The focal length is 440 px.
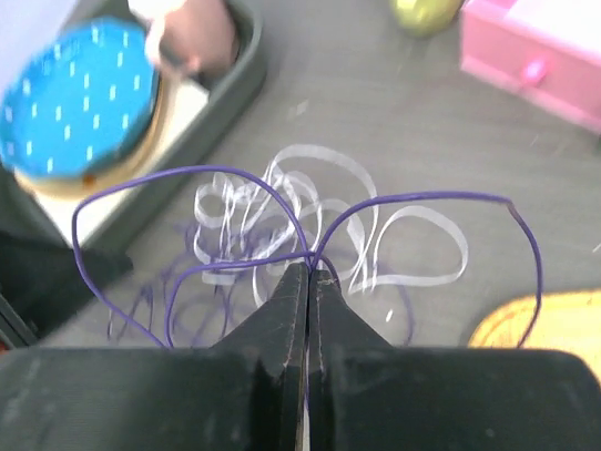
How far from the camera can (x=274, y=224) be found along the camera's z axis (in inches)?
16.76

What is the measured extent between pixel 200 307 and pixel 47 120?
273 millimetres

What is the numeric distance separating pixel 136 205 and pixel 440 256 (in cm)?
29.0

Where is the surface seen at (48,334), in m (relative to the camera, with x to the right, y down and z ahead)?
(-0.139, 0.060, 0.243)

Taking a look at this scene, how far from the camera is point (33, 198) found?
0.51 meters

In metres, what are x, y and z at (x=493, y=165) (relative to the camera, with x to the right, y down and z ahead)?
(0.172, -0.053, 0.380)

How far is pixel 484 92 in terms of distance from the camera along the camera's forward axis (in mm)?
408

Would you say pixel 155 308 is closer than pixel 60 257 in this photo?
No

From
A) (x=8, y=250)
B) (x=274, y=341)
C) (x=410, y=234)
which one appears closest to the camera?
(x=274, y=341)

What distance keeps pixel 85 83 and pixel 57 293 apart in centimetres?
32.1

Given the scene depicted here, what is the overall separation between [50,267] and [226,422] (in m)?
0.26

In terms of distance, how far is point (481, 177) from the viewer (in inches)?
14.92

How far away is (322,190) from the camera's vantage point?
423 millimetres

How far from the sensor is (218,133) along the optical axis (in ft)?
1.53

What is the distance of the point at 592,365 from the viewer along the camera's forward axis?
0.968ft

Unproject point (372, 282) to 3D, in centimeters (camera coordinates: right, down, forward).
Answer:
(6.2, 4.9, 37.6)

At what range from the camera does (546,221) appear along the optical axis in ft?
1.14

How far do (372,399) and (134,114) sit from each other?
46.6cm

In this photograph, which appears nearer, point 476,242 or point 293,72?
point 476,242

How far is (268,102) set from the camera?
1.586 feet

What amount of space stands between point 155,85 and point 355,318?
0.42 m

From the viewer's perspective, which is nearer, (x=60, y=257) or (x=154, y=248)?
(x=60, y=257)

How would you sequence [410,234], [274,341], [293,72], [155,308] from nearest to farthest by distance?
[274,341]
[410,234]
[155,308]
[293,72]
